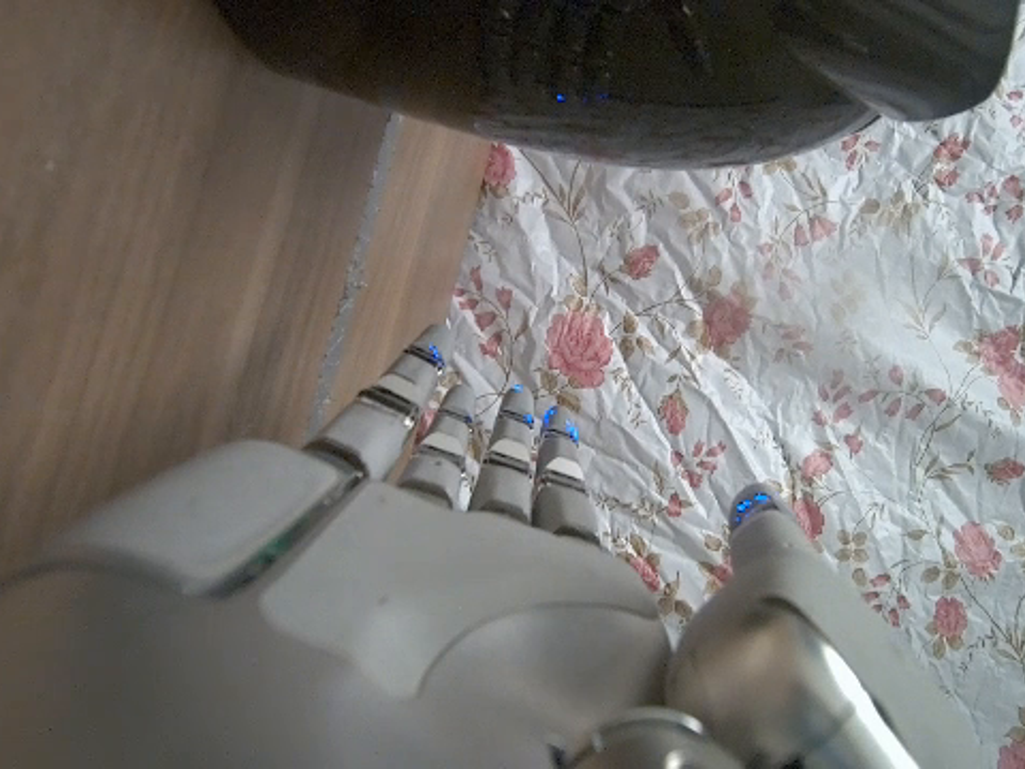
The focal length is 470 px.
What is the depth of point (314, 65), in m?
0.14
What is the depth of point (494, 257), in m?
0.52
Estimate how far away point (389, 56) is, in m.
0.13
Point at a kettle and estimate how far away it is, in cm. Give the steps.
Location: (628, 63)
Opposite edges: (317, 84), (996, 84)
Apparent span = 996 − 317 = 679 px
Physical span ≈ 18.7 cm
Depth = focal length × physical span / apparent span = 470 × 18.7 / 679 = 12.9 cm
